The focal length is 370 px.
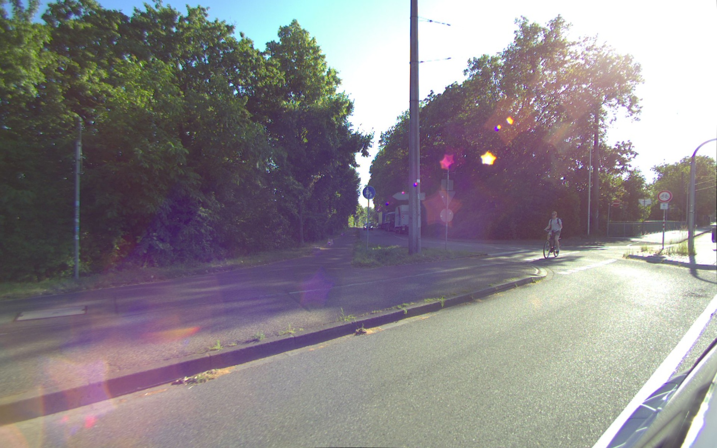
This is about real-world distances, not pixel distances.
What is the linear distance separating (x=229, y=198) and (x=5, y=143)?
246 inches

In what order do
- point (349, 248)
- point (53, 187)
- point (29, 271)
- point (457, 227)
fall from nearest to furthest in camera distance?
point (29, 271) < point (53, 187) < point (349, 248) < point (457, 227)

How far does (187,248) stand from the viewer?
1143 cm

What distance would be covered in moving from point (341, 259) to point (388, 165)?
3515cm

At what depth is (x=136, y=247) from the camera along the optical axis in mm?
9449

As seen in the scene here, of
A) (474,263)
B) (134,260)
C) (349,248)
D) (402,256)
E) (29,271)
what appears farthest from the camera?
(349,248)

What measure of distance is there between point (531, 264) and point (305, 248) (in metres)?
9.52

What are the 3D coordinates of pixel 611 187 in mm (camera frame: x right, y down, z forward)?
(25216, -2991, 36293)

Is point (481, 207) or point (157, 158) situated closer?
point (157, 158)

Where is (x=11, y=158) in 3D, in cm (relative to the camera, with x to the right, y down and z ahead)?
(-756, -129, 819)

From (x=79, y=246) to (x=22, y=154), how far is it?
218cm

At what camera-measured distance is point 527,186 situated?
100ft

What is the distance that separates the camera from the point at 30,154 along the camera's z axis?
813 cm

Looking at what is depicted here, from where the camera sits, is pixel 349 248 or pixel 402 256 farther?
pixel 349 248

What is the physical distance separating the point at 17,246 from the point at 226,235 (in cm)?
811

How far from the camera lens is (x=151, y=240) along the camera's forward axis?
31.6 ft

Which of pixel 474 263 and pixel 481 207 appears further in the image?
pixel 481 207

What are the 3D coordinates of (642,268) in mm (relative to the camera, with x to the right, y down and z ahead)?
(8939, 1450, 11464)

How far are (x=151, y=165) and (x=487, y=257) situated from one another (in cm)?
1157

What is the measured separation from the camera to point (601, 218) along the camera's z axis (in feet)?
111

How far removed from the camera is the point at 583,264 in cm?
1257

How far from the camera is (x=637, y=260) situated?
45.3 ft

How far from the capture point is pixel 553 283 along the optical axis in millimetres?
8666
